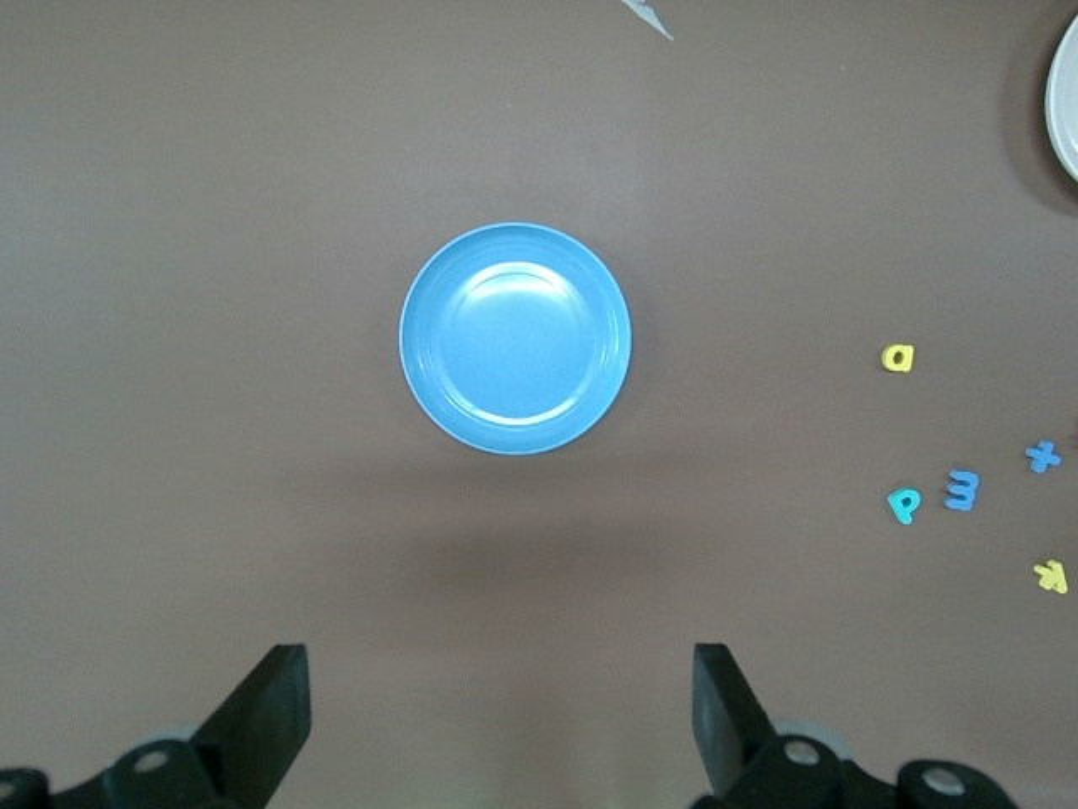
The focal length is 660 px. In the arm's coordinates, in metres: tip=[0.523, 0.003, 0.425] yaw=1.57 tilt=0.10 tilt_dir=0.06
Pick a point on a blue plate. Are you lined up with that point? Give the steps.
Blue plate: at (514, 319)
Going straight down, the gripper lands at: (529, 393)
Offset right in the image: about -0.012 m
Offset up in the image: about 0.065 m
Image right, in the arm's axes = (cos(yaw), sin(yaw)) = (cos(1.57), sin(1.57)) = (0.001, 1.000)
Image up, in the arm's axes = (-sin(yaw), cos(yaw)) = (-1.000, 0.001)
Move = offset right * image right + offset up * image up = -0.012 * (0.001, 1.000) + 0.065 * (-1.000, 0.001) = (-0.065, -0.012) m
New position = tip + move = (0.523, 0.003) + (-0.065, -0.012) = (0.458, -0.009) m
Length of the move = sqrt((-0.065)^2 + (-0.012)^2) = 0.066 m
Lined up (within 0.02 m)? 0.066 >= 0.02, so no
